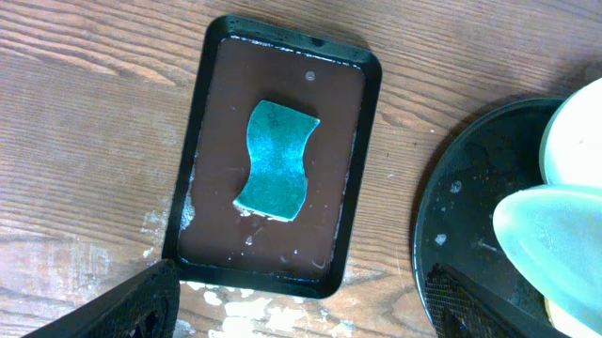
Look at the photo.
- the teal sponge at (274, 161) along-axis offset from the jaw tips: 24.1 centimeters
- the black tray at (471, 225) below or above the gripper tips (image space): above
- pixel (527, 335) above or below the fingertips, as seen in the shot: below
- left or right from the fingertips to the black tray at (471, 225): right
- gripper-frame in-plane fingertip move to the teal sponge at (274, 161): left by 3.3 centimeters, then down by 7.1 centimeters
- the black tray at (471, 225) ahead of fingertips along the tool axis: 24.3 centimeters
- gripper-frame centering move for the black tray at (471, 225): right by 21.2 centimeters, then down by 16.1 centimeters
